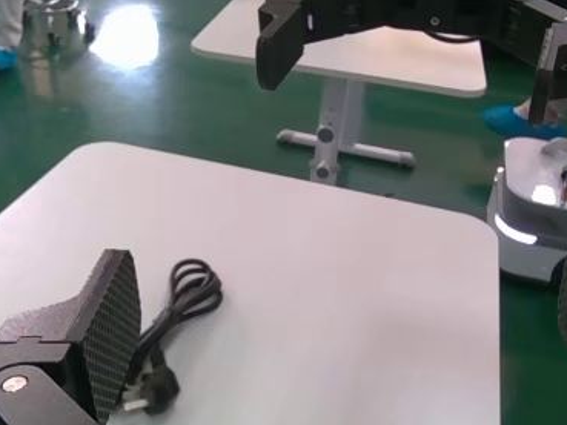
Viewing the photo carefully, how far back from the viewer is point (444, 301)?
0.727 metres

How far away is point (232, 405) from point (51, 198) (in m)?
0.410

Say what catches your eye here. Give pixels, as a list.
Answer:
- cable (171,315)

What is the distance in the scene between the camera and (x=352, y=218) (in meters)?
0.856

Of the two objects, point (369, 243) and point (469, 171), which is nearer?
point (369, 243)

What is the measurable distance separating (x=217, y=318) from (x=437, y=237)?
0.307 metres

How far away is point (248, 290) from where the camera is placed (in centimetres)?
72.7

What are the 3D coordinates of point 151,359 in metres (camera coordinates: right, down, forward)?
(-0.121, 0.136, 0.615)

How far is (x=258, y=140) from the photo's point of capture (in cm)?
269.8

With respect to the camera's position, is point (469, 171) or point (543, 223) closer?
point (543, 223)

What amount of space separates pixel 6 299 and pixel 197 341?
208mm

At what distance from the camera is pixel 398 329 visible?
688 mm

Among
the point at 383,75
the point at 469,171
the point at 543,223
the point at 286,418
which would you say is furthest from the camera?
the point at 469,171

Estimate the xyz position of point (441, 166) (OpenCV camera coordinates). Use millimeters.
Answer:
(631, -182, 2647)

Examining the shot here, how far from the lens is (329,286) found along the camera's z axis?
74.0 centimetres

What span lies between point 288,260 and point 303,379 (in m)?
0.184

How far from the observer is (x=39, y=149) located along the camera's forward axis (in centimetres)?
253.5

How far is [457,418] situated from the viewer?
1.937ft
